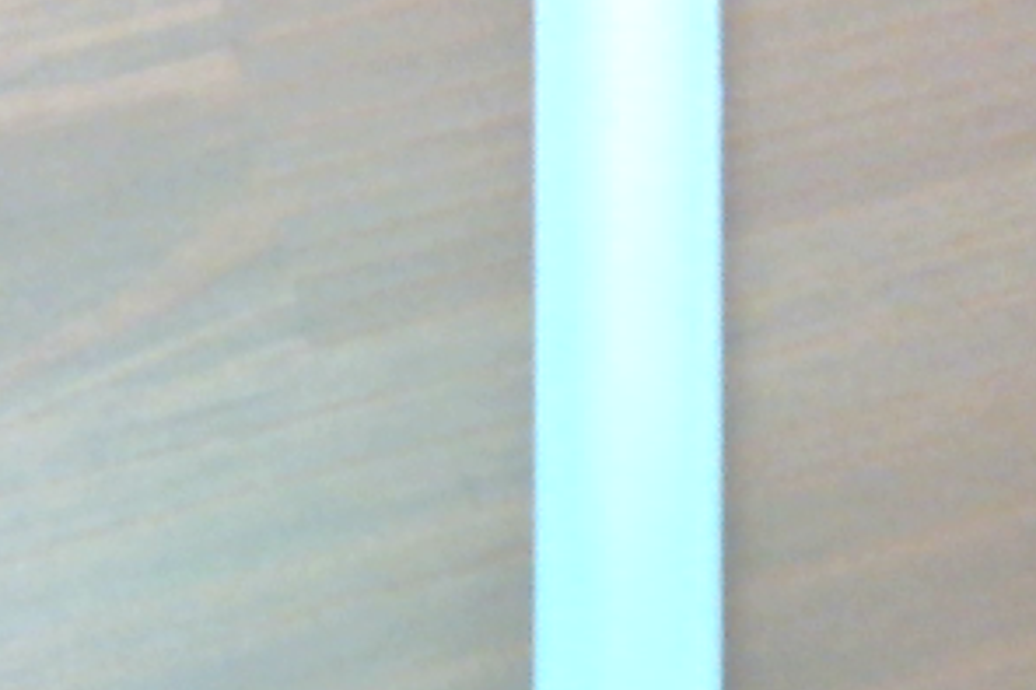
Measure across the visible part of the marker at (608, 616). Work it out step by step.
Actual span ≈ 1.4 cm
Endpoints: (535, 616), (724, 617)
Span in the image = √((724 - 535)² + (617 - 616)²) = 189 px
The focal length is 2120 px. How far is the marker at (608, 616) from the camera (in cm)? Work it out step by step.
Distance = focal length · actual span / span in the image = 2120 · 1.4 / 189 = 15.7 cm
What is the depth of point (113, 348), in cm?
17.6
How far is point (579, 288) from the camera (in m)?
0.17
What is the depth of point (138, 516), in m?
0.17
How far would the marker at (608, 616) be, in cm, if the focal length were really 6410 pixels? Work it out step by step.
Distance = focal length · actual span / span in the image = 6410 · 1.4 / 189 = 47.5 cm
